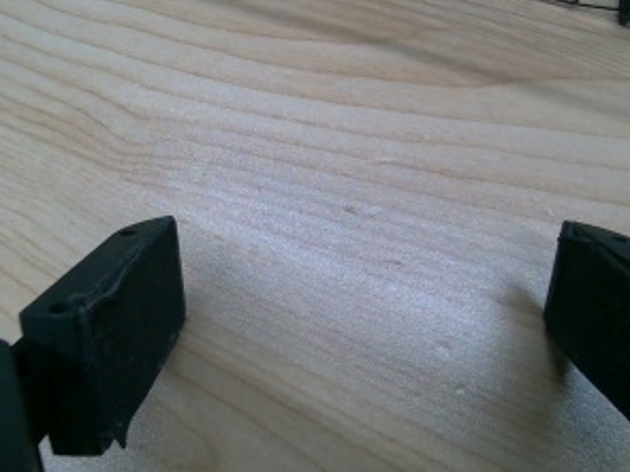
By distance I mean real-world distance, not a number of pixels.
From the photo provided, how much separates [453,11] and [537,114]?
45 millimetres

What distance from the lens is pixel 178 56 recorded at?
5.41 inches

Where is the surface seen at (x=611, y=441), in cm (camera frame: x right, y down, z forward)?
(5.8, 4.0, 8.9)

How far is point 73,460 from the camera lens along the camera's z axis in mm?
82

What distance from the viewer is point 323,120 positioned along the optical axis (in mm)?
126

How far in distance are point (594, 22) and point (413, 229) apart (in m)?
0.097

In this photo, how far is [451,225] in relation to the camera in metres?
0.111

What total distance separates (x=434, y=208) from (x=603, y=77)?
0.069 meters

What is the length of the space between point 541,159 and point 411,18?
6.1 cm

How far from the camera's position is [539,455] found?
88 millimetres

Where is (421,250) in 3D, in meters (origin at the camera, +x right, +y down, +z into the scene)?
(0.025, 0.003, 0.108)

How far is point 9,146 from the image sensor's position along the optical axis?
0.124m

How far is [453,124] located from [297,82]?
0.045 m

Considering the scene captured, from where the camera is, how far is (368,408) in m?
0.093

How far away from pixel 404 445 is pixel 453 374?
1.7 cm

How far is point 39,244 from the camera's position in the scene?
111 millimetres

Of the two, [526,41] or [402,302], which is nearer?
[402,302]

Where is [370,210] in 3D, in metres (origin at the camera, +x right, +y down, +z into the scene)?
(0.014, -0.006, 0.113)

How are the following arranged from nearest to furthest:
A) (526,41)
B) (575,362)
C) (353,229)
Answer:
(575,362) → (353,229) → (526,41)

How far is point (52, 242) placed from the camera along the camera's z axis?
11.1 cm

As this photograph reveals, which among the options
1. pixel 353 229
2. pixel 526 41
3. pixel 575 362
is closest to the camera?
pixel 575 362

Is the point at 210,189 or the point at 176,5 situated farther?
the point at 176,5

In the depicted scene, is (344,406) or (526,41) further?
(526,41)
